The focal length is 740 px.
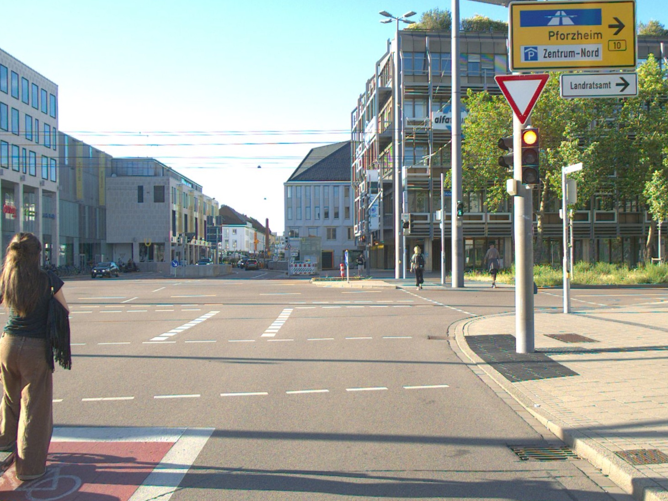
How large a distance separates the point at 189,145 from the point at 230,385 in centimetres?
2936

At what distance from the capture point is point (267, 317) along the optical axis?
58.5ft

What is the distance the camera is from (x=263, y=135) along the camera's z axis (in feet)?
112

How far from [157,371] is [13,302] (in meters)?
4.64

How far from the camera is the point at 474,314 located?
18.1 m

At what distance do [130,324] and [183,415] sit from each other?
964cm

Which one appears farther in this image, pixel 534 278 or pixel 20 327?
pixel 534 278

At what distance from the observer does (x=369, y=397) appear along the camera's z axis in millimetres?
7846

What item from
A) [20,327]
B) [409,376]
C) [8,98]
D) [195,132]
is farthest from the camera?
[8,98]

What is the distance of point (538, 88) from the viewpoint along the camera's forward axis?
436 inches

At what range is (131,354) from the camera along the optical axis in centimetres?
1101

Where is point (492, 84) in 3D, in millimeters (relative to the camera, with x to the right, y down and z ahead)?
(2421, -2407, 11165)

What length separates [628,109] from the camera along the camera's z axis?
57.8 m

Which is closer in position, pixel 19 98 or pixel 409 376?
pixel 409 376

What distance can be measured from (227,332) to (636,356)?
7.54 meters

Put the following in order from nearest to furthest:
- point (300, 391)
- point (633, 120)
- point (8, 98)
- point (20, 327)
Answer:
point (20, 327), point (300, 391), point (633, 120), point (8, 98)

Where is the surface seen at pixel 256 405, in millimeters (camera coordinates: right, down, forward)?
(-774, 1486, 7474)

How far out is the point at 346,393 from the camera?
26.6ft

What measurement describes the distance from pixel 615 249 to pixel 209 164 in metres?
53.4

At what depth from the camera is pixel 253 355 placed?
11004 millimetres

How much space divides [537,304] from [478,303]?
5.66 feet

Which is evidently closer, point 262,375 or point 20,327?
point 20,327

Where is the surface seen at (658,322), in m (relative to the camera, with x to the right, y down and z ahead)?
(6.63, 1.41, 14.78)
